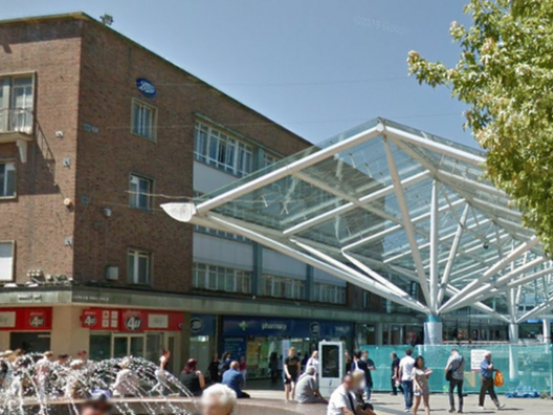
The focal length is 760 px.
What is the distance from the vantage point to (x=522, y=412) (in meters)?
19.7

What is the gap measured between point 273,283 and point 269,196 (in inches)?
610

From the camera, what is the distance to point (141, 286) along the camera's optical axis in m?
31.4

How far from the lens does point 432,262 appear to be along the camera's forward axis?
28.7 meters

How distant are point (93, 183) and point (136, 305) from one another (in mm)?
4952

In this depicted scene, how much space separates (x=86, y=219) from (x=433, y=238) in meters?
12.9

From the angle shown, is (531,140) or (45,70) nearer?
(531,140)

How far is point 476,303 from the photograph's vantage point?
37.8 meters

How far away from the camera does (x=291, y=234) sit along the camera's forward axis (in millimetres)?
31785

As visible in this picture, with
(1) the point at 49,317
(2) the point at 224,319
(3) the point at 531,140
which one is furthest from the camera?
(2) the point at 224,319

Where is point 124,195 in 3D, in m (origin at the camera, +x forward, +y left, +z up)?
(31.27, 6.01, 0.45)

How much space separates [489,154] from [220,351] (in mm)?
26485

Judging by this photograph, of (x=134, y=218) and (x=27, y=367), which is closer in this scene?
(x=27, y=367)

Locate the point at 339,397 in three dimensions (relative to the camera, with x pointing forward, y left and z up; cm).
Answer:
(1100, -92, -278)

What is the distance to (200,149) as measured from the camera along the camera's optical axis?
1455 inches

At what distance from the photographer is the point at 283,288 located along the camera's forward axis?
44.5m

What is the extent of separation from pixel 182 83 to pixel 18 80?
736 cm

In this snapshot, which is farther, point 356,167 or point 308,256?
point 308,256

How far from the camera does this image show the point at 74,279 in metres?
28.2

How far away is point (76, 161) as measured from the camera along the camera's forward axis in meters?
29.1

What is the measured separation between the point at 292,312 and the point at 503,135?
107ft

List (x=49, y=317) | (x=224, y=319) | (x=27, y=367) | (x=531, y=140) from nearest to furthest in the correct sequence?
(x=531, y=140), (x=27, y=367), (x=49, y=317), (x=224, y=319)

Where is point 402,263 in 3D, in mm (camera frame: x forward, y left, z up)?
(43705, -7317, -3245)
